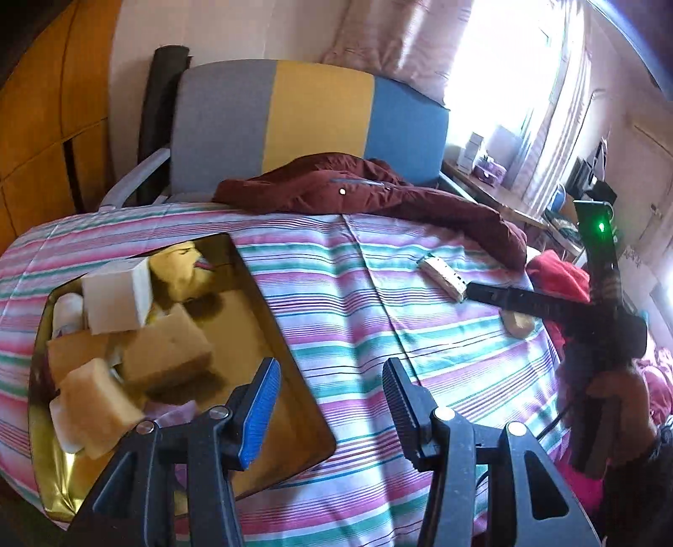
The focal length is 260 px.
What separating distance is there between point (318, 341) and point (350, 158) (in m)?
0.48

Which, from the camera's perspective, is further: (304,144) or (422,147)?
(422,147)

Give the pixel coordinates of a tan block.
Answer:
(518,322)

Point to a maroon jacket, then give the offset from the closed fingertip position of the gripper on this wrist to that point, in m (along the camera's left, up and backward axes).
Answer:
[378, 194], offset (-0.097, 0.235, -0.356)

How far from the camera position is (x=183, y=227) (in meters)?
0.37

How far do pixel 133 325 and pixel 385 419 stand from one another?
0.793 feet

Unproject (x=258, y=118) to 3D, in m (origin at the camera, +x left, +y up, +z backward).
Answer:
(0.258, 0.624, -0.744)

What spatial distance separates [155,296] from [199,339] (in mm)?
105

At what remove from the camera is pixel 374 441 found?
8.26 inches

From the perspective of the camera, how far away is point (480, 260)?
1.647 feet

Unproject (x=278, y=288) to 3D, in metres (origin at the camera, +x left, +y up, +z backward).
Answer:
(0.064, 0.006, -0.316)

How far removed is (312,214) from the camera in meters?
0.45

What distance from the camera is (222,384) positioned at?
21.8 cm

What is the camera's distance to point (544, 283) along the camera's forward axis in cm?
43.2

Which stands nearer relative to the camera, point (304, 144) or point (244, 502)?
point (244, 502)

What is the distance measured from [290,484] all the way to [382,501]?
0.08 metres

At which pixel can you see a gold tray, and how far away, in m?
(294, 370), 0.196 m

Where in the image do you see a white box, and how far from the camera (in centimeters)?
(117, 294), 15.1 centimeters

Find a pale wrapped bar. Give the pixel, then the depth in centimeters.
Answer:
(441, 272), 39.2 centimeters

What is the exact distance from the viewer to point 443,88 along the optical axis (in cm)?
72.2

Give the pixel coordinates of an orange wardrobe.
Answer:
(46, 118)

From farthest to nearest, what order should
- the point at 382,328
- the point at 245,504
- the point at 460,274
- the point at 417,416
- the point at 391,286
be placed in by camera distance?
the point at 460,274 > the point at 391,286 > the point at 382,328 > the point at 245,504 > the point at 417,416

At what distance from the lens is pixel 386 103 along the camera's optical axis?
2.582 feet
